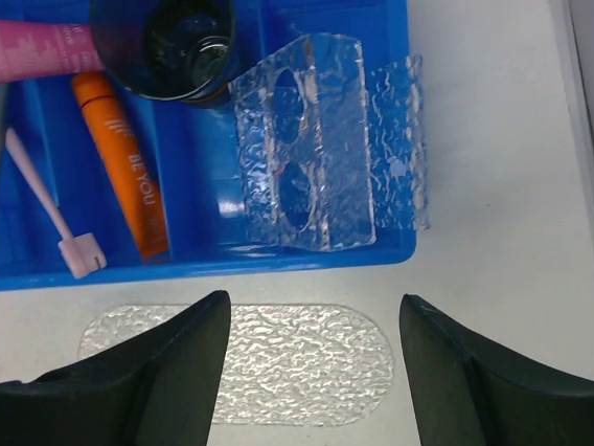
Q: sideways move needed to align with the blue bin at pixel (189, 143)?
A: Left by 10.6 cm
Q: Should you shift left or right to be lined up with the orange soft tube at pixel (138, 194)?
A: Left
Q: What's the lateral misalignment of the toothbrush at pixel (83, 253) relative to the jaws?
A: Left by 15.7 cm
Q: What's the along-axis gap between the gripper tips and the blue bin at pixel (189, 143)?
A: 20.6 cm
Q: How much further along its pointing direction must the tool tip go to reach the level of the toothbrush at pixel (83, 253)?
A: 9.3 cm
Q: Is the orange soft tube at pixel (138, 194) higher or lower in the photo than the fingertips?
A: Higher
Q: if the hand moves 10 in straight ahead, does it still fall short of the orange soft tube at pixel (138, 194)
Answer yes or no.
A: No
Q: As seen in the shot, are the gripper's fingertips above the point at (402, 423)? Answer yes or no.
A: Yes
